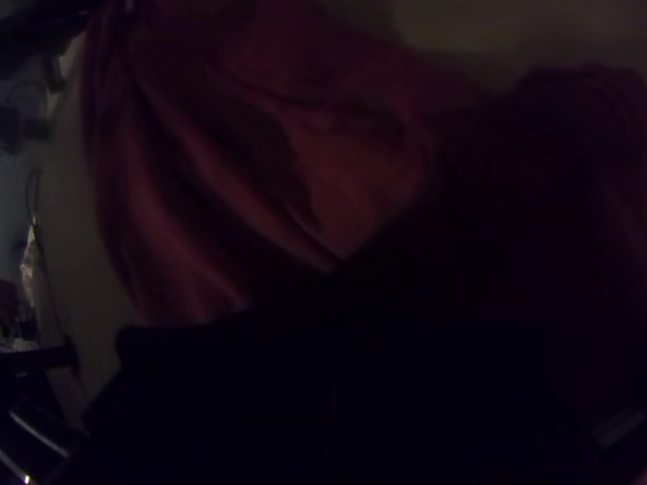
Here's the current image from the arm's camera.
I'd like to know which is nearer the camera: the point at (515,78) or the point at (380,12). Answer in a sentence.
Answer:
Of the two, the point at (515,78) and the point at (380,12), the one nearest the camera is the point at (515,78).
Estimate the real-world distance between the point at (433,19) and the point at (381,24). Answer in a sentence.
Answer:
The real-world distance between the point at (433,19) and the point at (381,24) is approximately 1 inch.
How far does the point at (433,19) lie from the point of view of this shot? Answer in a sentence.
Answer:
The photo places the point at (433,19) at a depth of 4 inches.
